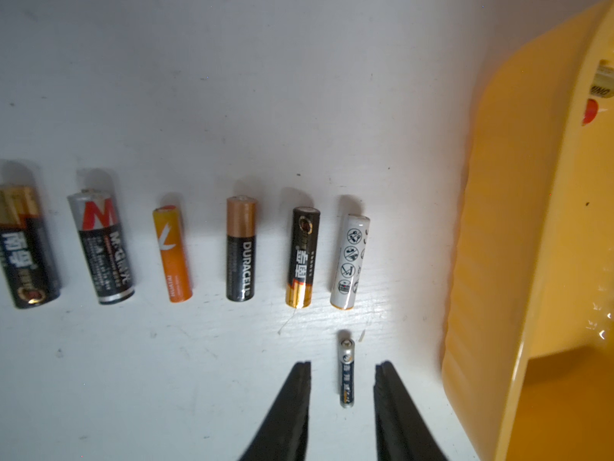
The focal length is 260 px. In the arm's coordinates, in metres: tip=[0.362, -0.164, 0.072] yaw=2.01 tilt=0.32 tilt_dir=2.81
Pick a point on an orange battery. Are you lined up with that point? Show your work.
Orange battery: pixel (165, 215)
Spot straight below the gripper: (323, 294)
Error right in the picture ~ -0.071 m
Error up in the picture ~ 0.048 m
Picture right, in the arm's axes = (cos(yaw), sin(yaw)) = (cos(2.01), sin(2.01)) = (-0.425, 0.905)
Picture up, in the arm's axes = (-sin(yaw), cos(yaw)) = (-0.905, -0.425)
Move = error right * picture right + error up * picture up = -0.071 * (-0.425, 0.905) + 0.048 * (-0.905, -0.425) = (-0.013, -0.085) m
New position = tip + move = (0.362, -0.164) + (-0.013, -0.085) = (0.349, -0.249) m
Length of the move = sqrt((-0.013)**2 + (-0.085)**2) = 0.086 m
Lined up (within 0.02 m)? 0.086 >= 0.02, so no
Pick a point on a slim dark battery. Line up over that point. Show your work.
Slim dark battery: pixel (91, 204)
Spot straight below the gripper: (323, 294)
Error right in the picture ~ -0.097 m
Error up in the picture ~ 0.054 m
Picture right, in the arm's axes = (cos(yaw), sin(yaw)) = (cos(2.01), sin(2.01)) = (-0.425, 0.905)
Picture up, in the arm's axes = (-sin(yaw), cos(yaw)) = (-0.905, -0.425)
Move = error right * picture right + error up * picture up = -0.097 * (-0.425, 0.905) + 0.054 * (-0.905, -0.425) = (-0.008, -0.111) m
New position = tip + move = (0.362, -0.164) + (-0.008, -0.111) = (0.354, -0.275) m
Length of the move = sqrt((-0.008)**2 + (-0.111)**2) = 0.111 m
Lined up before the move (within 0.02 m)? 0.111 >= 0.02, so no
